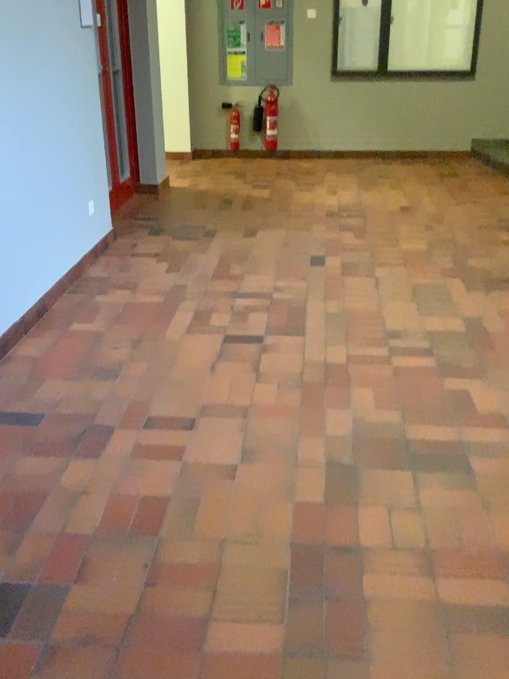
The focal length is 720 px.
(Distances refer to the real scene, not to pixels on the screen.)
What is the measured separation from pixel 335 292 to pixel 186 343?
1.06 m

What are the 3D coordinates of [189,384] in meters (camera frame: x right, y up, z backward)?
(-0.28, -0.19, -3.14)

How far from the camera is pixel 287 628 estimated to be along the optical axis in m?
1.89

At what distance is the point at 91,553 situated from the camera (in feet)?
7.06

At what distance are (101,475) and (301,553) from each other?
0.78 meters

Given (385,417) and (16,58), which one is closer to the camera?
(385,417)

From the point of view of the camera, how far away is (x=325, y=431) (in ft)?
9.08

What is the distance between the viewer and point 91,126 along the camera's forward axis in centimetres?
457

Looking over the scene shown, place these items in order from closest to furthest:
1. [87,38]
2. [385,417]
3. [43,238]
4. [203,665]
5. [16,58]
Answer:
[203,665], [385,417], [16,58], [43,238], [87,38]

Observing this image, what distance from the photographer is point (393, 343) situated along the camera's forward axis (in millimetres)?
3499

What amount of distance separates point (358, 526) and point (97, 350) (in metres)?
1.70

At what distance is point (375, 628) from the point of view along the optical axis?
6.16 feet

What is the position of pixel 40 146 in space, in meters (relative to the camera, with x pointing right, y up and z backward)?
(-1.11, 1.00, -3.73)

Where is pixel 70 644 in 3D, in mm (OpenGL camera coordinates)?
(-461, -766, -1843)

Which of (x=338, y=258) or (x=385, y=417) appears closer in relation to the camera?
(x=385, y=417)

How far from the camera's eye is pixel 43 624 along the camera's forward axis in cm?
191

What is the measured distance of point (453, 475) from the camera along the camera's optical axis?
2488 mm

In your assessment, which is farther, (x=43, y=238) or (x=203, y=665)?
(x=43, y=238)

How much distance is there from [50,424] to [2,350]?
0.78m

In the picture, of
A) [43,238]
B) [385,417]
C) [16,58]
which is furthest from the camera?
[43,238]

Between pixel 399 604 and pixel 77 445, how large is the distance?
4.34 feet

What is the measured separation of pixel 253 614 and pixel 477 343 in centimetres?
203

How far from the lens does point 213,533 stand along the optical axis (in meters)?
2.23
